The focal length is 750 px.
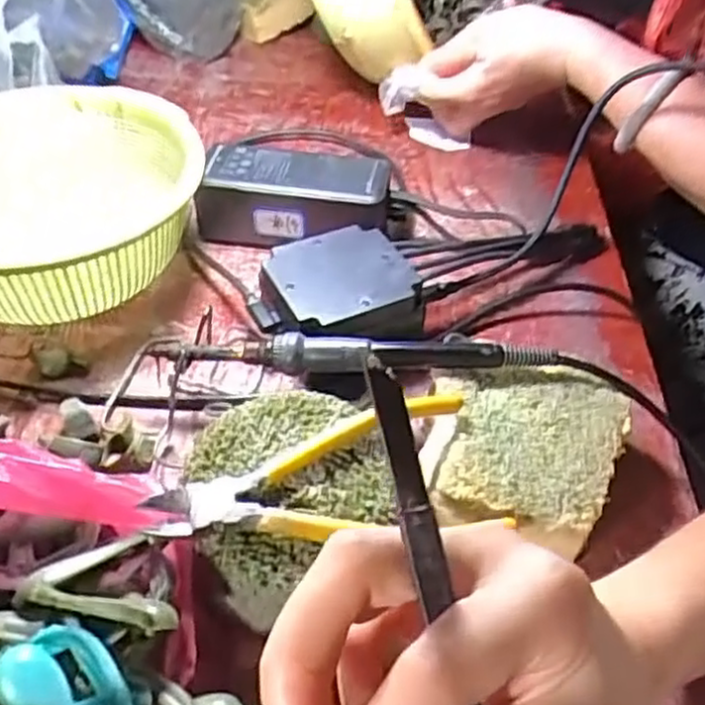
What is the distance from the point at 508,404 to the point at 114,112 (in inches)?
13.47

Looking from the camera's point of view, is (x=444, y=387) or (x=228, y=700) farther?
(x=444, y=387)

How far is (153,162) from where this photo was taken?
1.725 feet

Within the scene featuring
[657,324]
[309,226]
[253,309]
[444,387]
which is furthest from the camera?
[657,324]

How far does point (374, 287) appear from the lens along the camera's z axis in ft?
1.397

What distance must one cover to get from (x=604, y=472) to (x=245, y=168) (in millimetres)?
307

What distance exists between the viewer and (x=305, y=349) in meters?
0.392

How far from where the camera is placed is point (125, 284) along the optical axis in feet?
1.474

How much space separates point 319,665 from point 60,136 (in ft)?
1.546

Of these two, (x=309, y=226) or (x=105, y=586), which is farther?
(x=309, y=226)

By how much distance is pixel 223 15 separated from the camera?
0.695 m

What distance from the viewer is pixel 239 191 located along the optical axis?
19.63 inches

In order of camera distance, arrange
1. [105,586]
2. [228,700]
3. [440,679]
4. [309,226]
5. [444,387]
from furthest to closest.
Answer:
1. [309,226]
2. [444,387]
3. [105,586]
4. [228,700]
5. [440,679]

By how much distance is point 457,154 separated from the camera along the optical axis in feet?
2.029

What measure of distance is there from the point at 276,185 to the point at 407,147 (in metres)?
0.170

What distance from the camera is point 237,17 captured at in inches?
27.97

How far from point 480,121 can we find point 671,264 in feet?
0.834

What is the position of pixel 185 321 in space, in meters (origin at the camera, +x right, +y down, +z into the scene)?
(-0.106, -0.020, 0.476)

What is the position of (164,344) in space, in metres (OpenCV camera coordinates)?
(-0.114, -0.005, 0.456)

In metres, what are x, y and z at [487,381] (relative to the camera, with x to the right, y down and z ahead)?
(0.070, 0.015, 0.391)

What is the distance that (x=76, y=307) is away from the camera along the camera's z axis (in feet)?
1.449

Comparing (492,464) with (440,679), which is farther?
(492,464)
